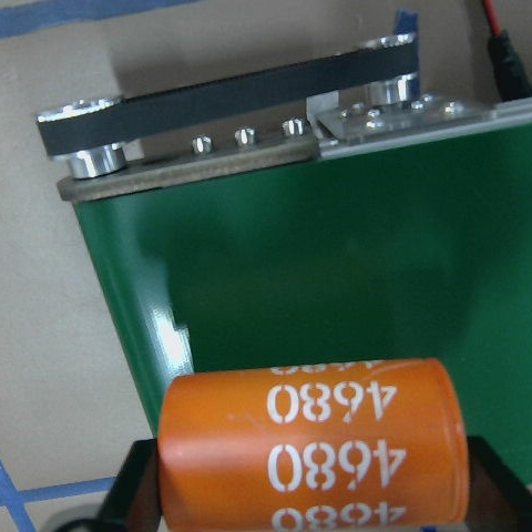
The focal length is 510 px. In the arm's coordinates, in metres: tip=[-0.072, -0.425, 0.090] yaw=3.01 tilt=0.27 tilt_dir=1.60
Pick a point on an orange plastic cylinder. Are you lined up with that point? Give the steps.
Orange plastic cylinder: pixel (348, 443)
Where the gripper would land: (296, 400)
Gap right in the image ≈ 0.008 m
Gap up in the image ≈ 0.023 m (measured in the arm's xy plane; from this camera angle, the point appears below the landing spot)
Image right, in the arm's axes = (cos(yaw), sin(yaw)) = (cos(3.01), sin(3.01)) = (-0.991, 0.131)
Image up, in the arm's axes = (-sin(yaw), cos(yaw)) = (-0.131, -0.991)
Move = gap right × image right + gap up × image up = 0.008 × (-0.991, 0.131) + 0.023 × (-0.131, -0.991) = (-0.011, -0.022) m
Goal = tip + move = (-0.072, -0.425) + (-0.011, -0.022) = (-0.083, -0.447) m
Length of the move = √((-0.011)² + (-0.022)²) = 0.025 m
Lined up (within 0.02 m)? 0.025 ≥ 0.02, so no
